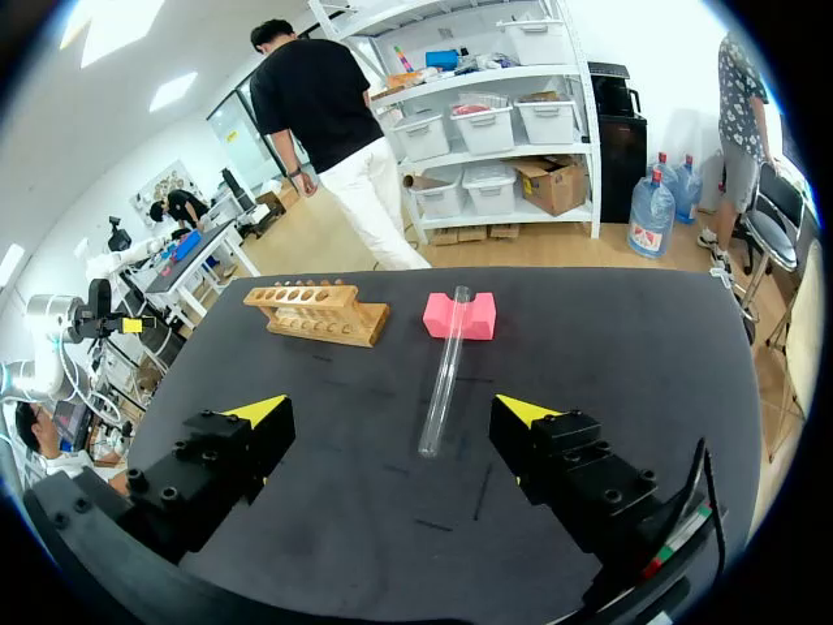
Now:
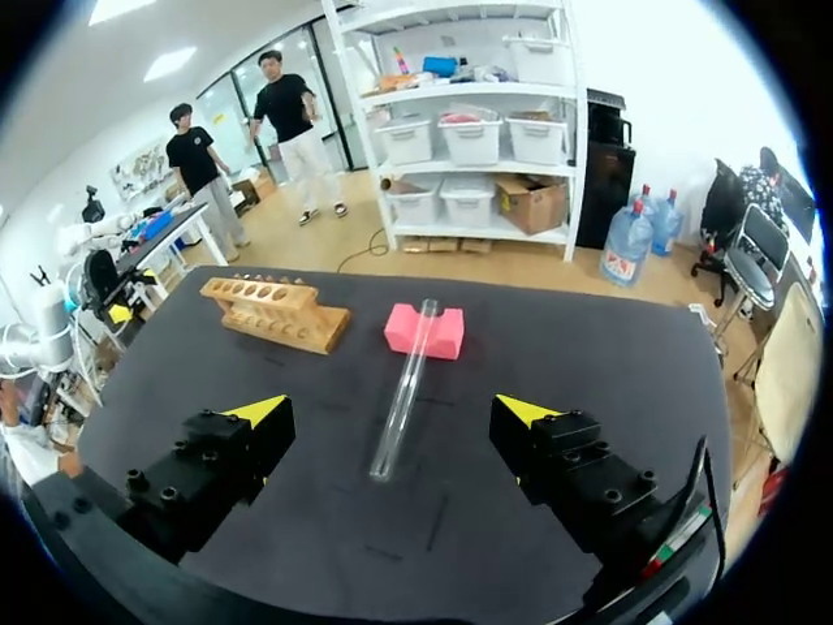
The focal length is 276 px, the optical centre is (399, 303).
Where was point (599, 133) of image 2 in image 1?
[608, 106]
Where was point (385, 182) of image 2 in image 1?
[408, 179]
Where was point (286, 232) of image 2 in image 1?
[316, 238]
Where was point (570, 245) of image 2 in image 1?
[596, 222]
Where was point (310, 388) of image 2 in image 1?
[356, 379]
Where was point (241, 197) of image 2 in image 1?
[266, 209]
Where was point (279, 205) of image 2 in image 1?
[305, 212]
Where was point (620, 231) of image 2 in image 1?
[642, 202]
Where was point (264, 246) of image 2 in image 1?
[296, 254]
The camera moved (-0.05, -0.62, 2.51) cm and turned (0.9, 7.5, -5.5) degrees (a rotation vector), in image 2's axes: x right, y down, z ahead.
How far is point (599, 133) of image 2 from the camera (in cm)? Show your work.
In image 1: (608, 106)
Lens distortion: too large to triangulate
Estimated depth ≈ 103.2 cm
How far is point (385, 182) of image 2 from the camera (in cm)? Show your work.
In image 1: (408, 179)
Lens distortion: too large to triangulate
Estimated depth ≈ 148.4 cm
